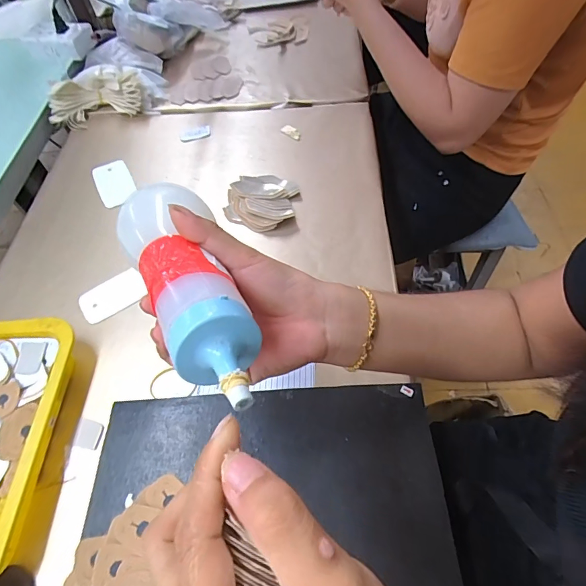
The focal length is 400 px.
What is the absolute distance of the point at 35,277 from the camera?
1.717ft

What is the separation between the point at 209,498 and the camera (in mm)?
140

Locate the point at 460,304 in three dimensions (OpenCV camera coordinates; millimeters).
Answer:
(135, 9, 323)

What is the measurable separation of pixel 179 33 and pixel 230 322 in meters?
0.825

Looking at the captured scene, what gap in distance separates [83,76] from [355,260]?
58.6 cm

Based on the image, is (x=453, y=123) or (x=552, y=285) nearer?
(x=552, y=285)

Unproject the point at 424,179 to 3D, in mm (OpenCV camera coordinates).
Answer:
(223, -192, 677)

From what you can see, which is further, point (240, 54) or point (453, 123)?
point (240, 54)

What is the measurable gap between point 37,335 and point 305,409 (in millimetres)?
299

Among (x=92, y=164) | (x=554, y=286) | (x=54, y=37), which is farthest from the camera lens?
(x=54, y=37)

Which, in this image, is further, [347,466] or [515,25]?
[515,25]

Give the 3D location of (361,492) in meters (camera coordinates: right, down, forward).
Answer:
(0.058, 0.168, 0.336)

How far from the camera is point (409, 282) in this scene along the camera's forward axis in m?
1.118

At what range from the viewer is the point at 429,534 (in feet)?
1.049

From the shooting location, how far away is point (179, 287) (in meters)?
0.208

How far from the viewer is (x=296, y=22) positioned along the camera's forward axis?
86.0cm

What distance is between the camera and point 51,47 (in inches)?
29.87

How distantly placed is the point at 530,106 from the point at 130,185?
60.0 centimetres

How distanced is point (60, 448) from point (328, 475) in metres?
0.269

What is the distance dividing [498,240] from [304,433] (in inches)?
23.18

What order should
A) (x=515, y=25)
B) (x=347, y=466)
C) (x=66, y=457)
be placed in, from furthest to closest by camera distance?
(x=515, y=25)
(x=66, y=457)
(x=347, y=466)

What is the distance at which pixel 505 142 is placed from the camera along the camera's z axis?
0.629m

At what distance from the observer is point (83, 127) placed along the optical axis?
27.49 inches
